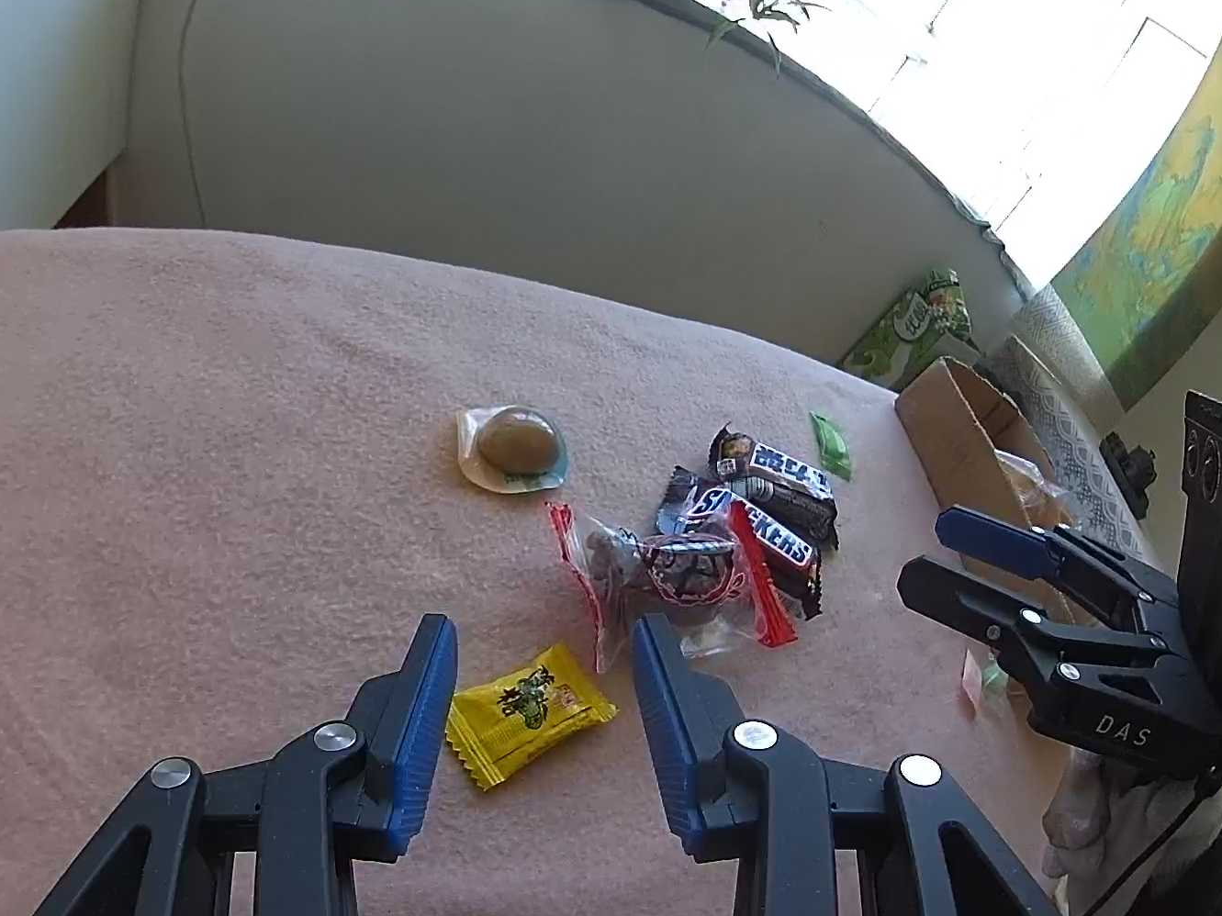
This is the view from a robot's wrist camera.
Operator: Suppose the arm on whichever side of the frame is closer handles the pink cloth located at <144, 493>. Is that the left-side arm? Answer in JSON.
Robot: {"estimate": "yes"}
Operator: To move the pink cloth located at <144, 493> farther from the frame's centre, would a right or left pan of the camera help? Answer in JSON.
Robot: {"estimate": "right"}
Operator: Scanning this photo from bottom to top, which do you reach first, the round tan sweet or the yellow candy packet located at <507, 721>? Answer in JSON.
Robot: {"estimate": "the yellow candy packet"}
